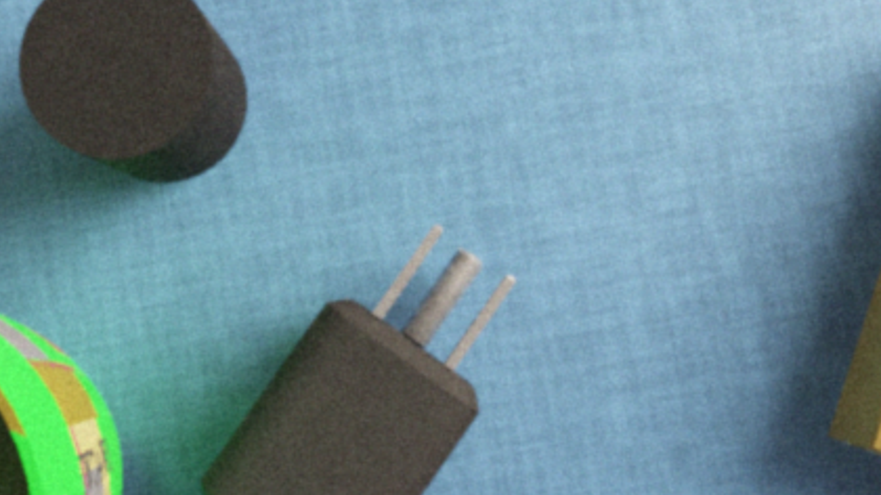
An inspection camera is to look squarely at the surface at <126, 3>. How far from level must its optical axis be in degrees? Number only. 90
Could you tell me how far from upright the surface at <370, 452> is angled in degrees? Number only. 90
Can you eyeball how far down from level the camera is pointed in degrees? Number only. 87
